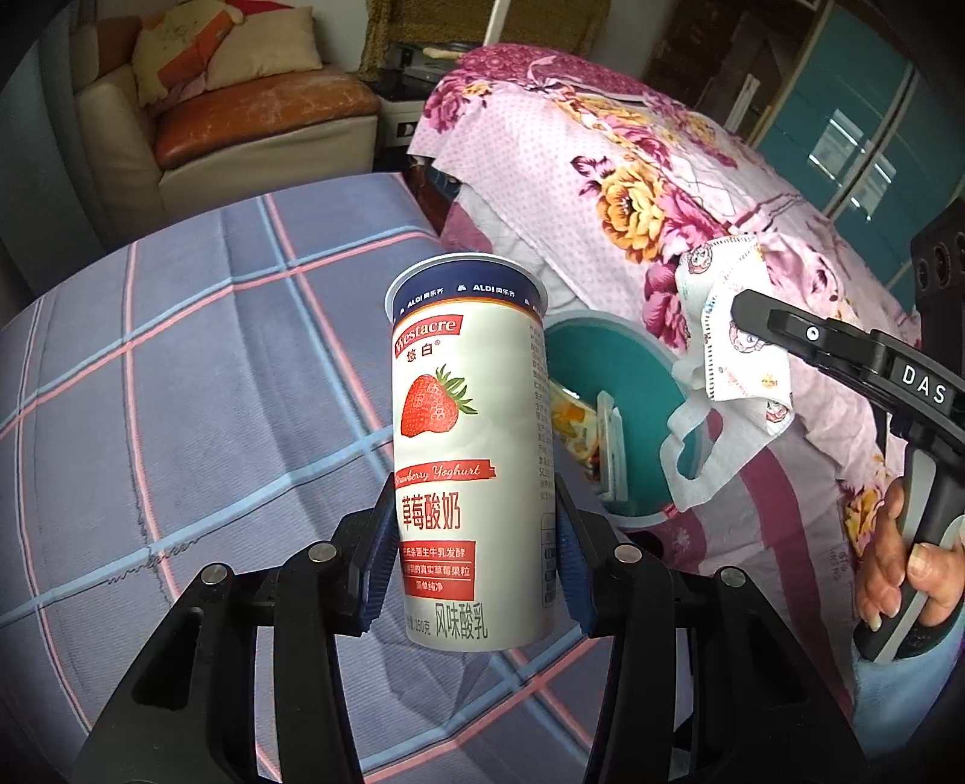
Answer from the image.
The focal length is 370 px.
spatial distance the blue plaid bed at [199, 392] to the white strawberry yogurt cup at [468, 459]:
8.3 inches
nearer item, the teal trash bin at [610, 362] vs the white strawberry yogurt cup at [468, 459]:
the white strawberry yogurt cup
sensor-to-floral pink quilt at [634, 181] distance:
14.7 inches
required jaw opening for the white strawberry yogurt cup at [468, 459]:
1.7 inches
